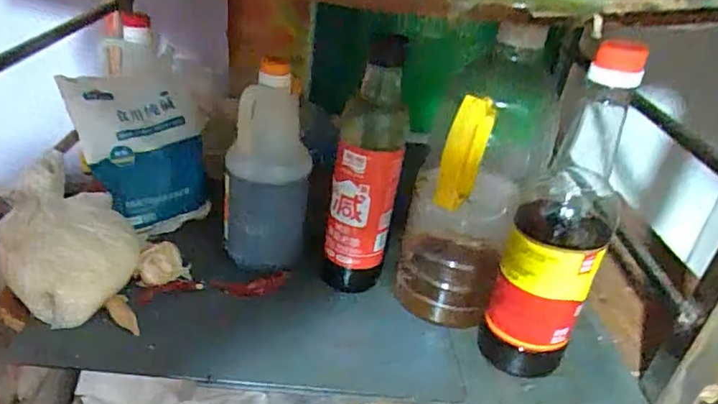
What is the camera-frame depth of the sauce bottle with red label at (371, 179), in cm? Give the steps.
Opposite edges: (385, 33), (353, 292)
True span across the line of sight: about 25.5 cm
Span in the image = sqrt((385 - 353)^2 + (292 - 33)^2) = 261 px
Focal length: about 570 px
Depth = focal length * true span / span in the image = 570 * 25.5 / 261 = 55.7 cm
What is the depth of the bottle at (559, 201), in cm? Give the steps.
Opposite edges: (639, 43), (507, 373)
True span across the line of sight: about 29.4 cm
Span in the image = sqrt((639 - 507)^2 + (373 - 43)^2) = 355 px
Depth = focal length * true span / span in the image = 570 * 29.4 / 355 = 47.2 cm
